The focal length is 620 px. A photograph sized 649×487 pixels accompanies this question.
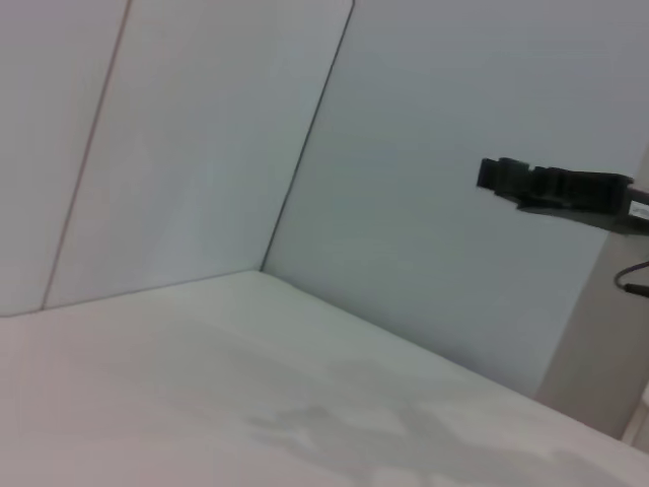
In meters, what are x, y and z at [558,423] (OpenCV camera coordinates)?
(0.269, 0.198, 0.697)

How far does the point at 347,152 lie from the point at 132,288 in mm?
350

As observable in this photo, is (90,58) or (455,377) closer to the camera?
(90,58)

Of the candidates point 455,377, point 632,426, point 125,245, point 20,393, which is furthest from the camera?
point 632,426

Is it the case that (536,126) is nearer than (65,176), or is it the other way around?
(65,176)

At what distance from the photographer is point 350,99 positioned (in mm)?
820

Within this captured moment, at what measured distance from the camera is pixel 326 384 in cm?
56.7

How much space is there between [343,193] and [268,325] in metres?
0.24

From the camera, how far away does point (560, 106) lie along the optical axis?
75.3cm

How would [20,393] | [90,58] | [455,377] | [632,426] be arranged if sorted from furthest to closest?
1. [632,426]
2. [455,377]
3. [90,58]
4. [20,393]

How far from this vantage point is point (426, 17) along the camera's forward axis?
0.79 metres

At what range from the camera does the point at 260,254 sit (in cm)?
85.1

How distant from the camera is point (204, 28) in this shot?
55.8cm

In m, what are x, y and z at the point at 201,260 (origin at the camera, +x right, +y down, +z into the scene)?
(-0.135, 0.016, 0.718)

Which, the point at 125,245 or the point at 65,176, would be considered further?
the point at 125,245

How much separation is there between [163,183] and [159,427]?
0.866 feet

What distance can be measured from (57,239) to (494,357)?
544 mm

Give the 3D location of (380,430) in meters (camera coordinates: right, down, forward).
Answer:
(0.052, 0.152, 0.512)

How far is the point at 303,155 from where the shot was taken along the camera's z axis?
2.754ft

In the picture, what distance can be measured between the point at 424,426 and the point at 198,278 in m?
0.32

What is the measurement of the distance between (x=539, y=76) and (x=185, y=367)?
1.803 feet

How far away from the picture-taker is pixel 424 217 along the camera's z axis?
80.2 cm

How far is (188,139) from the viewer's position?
0.60 m
